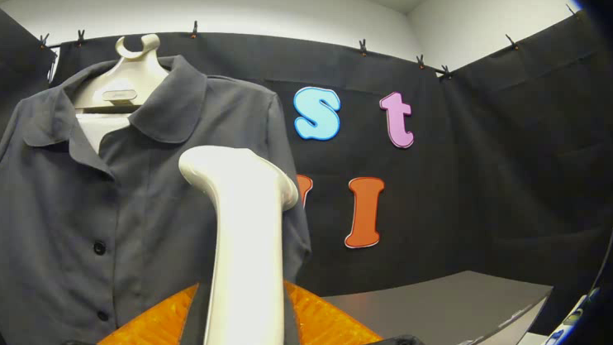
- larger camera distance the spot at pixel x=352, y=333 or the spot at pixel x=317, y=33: spot at pixel x=317, y=33
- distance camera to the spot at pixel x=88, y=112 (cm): 26.7
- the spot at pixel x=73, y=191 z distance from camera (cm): 22.0
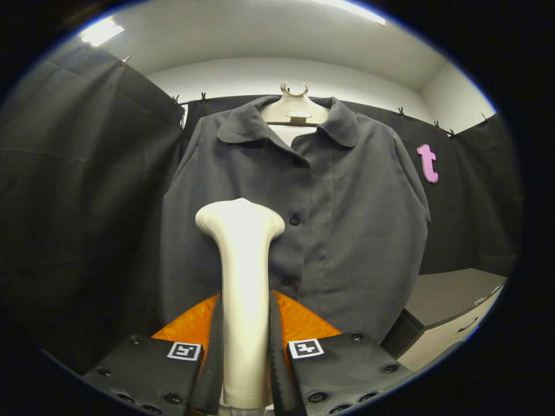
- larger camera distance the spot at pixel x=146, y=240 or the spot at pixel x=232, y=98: spot at pixel x=232, y=98
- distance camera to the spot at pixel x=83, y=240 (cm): 36.5
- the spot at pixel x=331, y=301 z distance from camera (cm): 24.4
